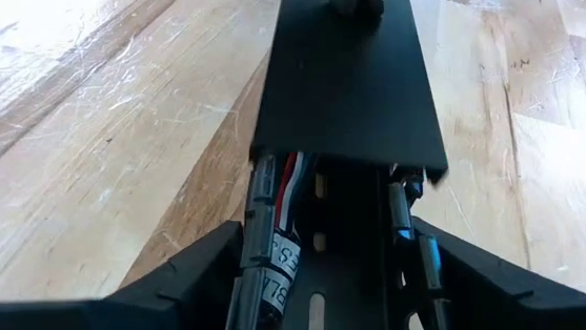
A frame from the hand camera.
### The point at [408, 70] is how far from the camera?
Looks like 4 in.

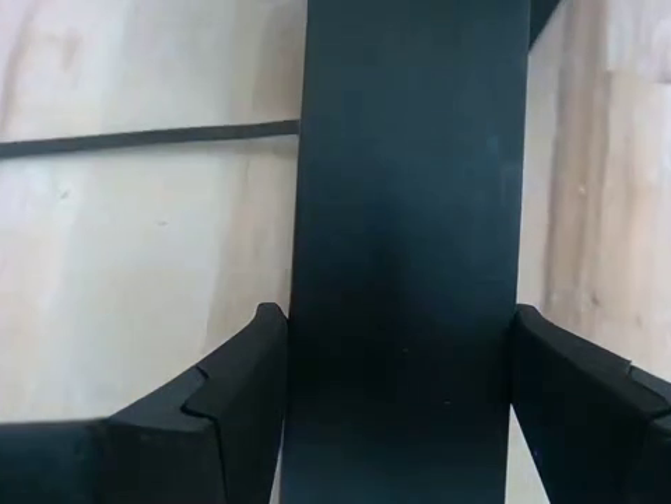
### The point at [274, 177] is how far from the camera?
Looks like 6 in.

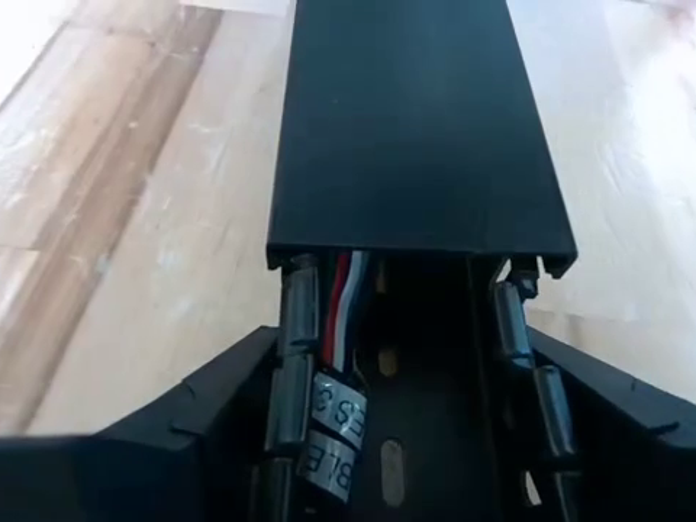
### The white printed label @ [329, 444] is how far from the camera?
Looks like 3 in.

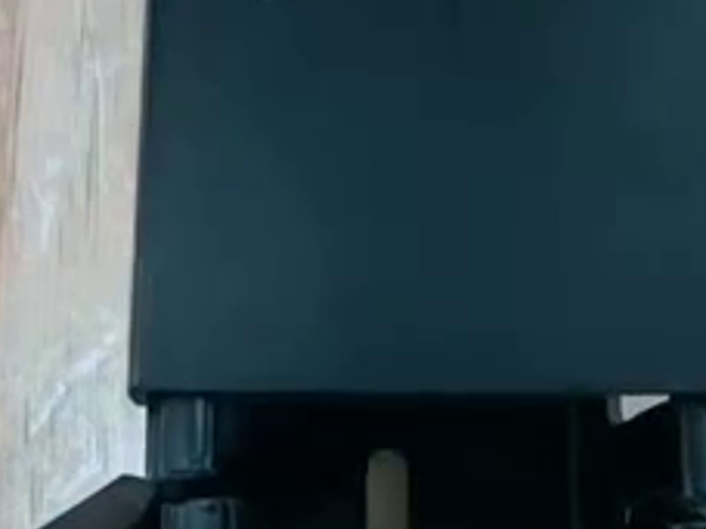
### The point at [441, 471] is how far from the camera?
Looks like 4 in.

